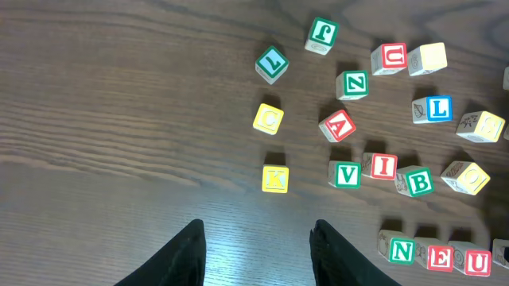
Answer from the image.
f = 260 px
[request] Within 16 millimetres, is the end effector aimed at the yellow-lettered cube at (x=269, y=115)? (yes/no)
[reply] No
[request] How far ahead of the fingertips, along the gripper's axis, is the yellow-lettered cube at (x=269, y=115)?
[reply] 220 millimetres from the fingertips.
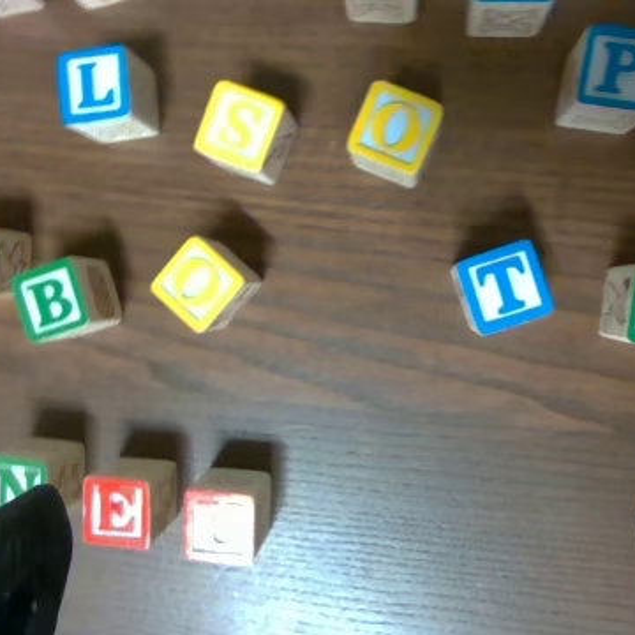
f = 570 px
[request] Within 40 millimetres, is the end effector aimed at the yellow-lettered cube at (x=403, y=115)? (yes/no)
[reply] No
[request] How far ahead of the fingertips, along the gripper's axis, is the yellow-lettered cube at (x=403, y=115)?
[reply] 162 millimetres from the fingertips.
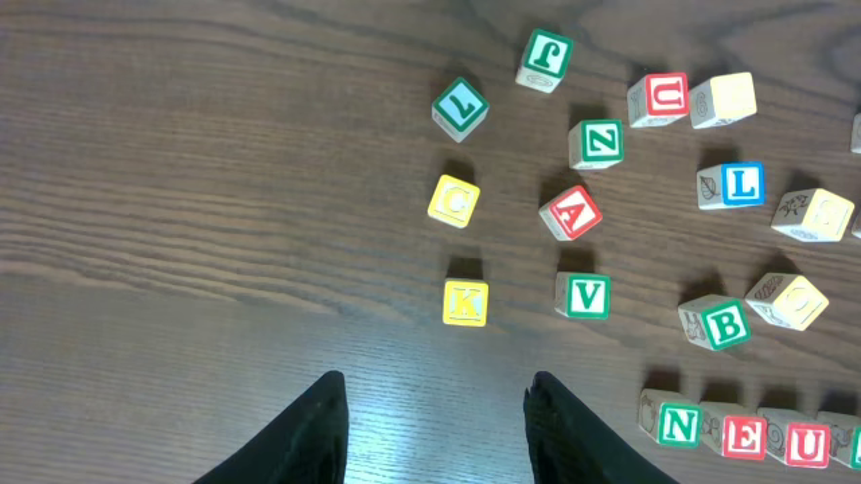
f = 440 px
[request] Within 20 millimetres, is the end effector aimed at the yellow-lettered cube at (x=455, y=195)? (yes/no)
[reply] No
[request] How far ahead of the fingertips, along the gripper's axis, is the yellow-lettered cube at (x=455, y=195)?
[reply] 220 millimetres from the fingertips.
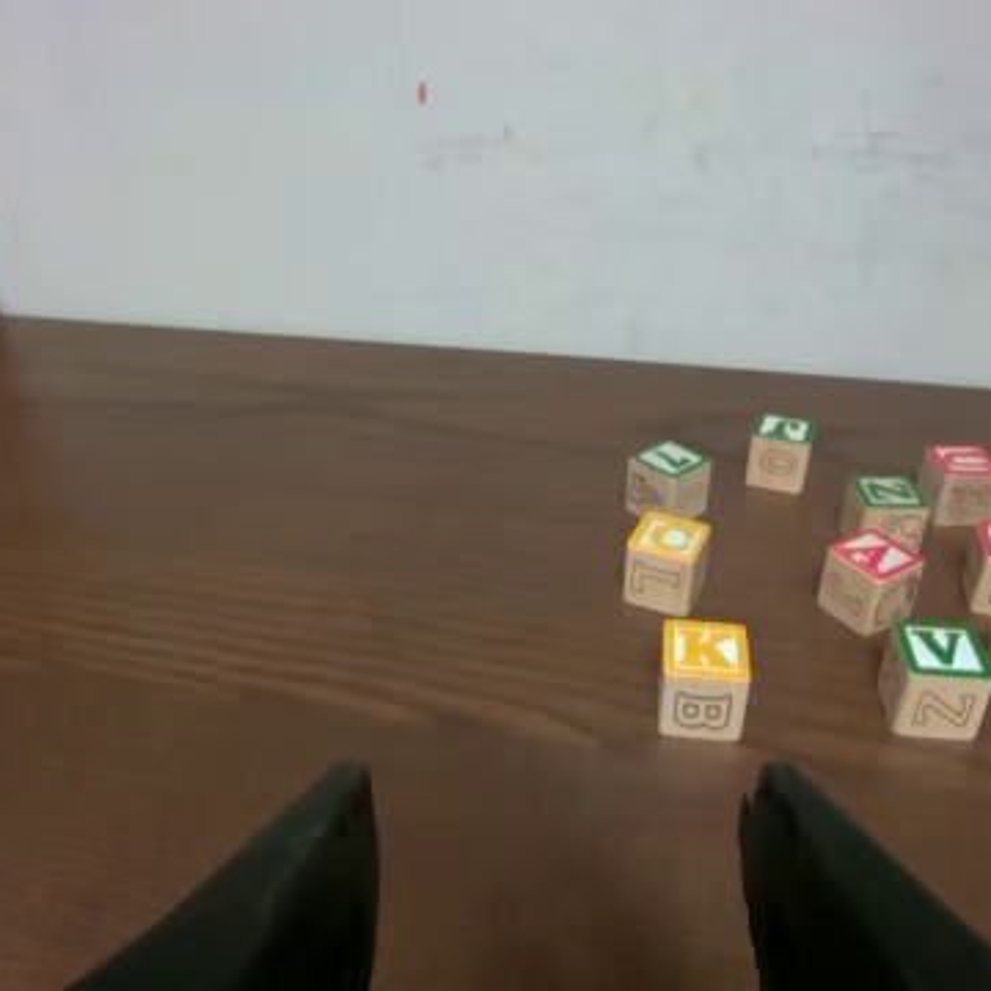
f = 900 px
[request] How far ahead of the fingertips, along the gripper's axis, is the yellow-lettered cube at (x=703, y=684)?
[reply] 179 millimetres from the fingertips.
